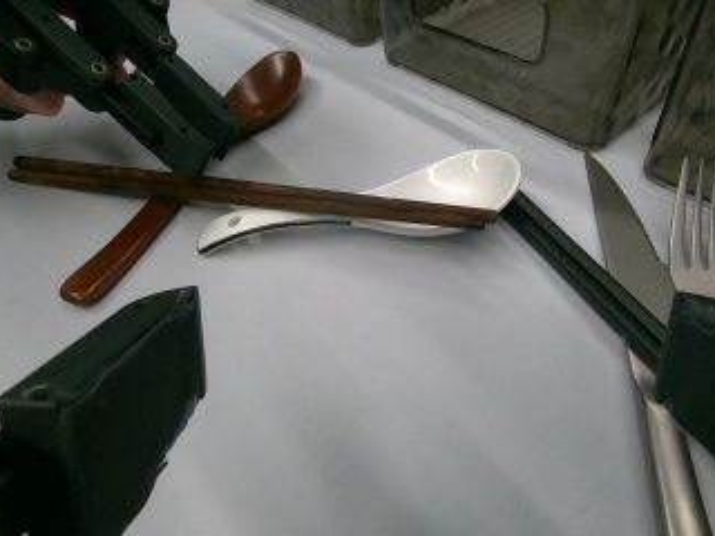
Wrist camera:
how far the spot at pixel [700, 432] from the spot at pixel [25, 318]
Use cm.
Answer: 22.4cm
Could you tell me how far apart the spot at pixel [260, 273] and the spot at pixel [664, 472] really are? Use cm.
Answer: 14.9cm
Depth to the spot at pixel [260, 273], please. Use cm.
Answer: 19.6cm
